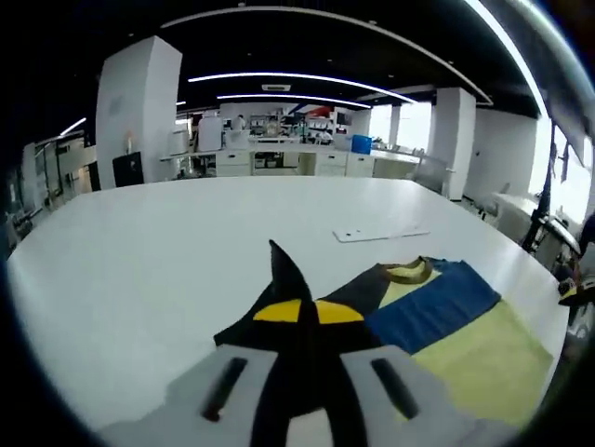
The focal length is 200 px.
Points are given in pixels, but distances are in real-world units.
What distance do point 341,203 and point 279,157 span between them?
4.553 m

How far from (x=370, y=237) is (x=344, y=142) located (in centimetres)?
261.8

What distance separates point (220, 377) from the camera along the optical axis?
0.144 feet

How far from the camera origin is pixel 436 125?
138.70 inches

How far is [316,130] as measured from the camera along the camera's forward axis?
18.856ft

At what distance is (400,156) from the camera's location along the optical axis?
315.0cm

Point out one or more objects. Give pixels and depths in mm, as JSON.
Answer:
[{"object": "worktop", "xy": [139, 251], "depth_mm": 325}, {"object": "dark sleeve", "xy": [372, 293], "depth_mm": 286}]

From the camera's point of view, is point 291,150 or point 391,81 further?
point 391,81

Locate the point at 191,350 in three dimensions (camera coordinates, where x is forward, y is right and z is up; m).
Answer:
(0.173, -0.141, -0.163)

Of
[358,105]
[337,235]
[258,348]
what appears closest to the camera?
[258,348]

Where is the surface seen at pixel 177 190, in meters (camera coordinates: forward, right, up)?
(0.709, -0.552, 0.124)

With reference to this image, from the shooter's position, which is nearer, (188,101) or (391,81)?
(391,81)

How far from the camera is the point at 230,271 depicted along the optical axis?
1.052 ft

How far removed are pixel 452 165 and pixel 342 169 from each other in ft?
9.472

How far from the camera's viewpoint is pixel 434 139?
3679mm

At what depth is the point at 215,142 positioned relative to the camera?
1.980 metres

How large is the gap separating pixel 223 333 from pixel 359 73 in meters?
5.518

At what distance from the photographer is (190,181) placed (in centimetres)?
84.5
